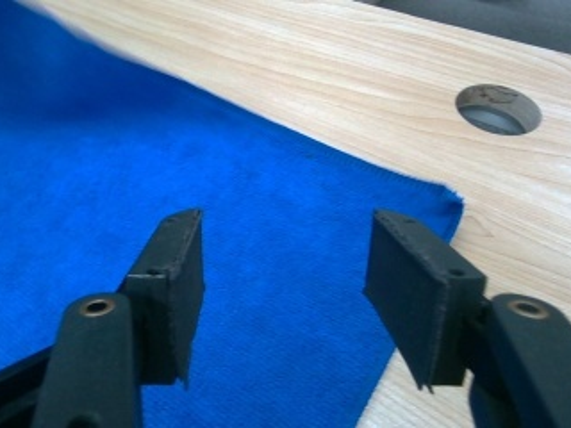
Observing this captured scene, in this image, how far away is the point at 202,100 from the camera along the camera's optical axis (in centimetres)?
25.4

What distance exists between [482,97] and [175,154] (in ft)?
0.657

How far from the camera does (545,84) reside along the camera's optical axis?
10.61 inches

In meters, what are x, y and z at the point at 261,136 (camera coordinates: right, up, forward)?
(-0.015, 0.047, 0.235)

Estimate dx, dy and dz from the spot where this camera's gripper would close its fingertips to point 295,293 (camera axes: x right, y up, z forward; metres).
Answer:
(0.005, -0.030, 0.065)

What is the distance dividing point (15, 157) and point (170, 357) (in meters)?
0.219

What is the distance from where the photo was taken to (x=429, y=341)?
3.01 inches

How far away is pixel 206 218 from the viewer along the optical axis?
20.0 centimetres

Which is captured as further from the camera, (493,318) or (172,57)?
(172,57)

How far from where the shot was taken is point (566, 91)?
265 mm

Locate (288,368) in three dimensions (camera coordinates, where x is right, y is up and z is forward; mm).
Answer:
(1, -63, 158)

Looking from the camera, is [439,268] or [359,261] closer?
[439,268]

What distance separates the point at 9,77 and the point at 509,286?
1.131 ft

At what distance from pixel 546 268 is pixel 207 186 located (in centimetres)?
17.0

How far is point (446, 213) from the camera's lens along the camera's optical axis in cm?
20.2

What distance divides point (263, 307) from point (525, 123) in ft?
0.647

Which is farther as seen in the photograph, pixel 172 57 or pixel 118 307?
pixel 172 57

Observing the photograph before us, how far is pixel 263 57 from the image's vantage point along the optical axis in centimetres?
28.7

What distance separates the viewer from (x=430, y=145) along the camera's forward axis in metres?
0.235

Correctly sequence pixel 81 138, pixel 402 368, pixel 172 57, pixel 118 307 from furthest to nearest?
pixel 172 57 → pixel 81 138 → pixel 402 368 → pixel 118 307

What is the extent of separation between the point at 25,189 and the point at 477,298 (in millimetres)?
230

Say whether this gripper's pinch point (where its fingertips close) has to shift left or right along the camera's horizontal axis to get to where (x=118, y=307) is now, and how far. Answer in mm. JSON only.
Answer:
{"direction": "left", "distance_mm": 28}

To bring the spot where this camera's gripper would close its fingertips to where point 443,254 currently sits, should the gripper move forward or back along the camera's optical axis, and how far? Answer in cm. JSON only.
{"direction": "back", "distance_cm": 3.1}

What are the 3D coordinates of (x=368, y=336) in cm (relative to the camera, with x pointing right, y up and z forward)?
(3.5, -5.2, 16.7)

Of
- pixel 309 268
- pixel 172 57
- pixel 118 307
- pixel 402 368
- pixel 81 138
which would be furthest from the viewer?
pixel 172 57

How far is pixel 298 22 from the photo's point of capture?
12.51 inches

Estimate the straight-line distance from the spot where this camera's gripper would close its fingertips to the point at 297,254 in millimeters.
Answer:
78
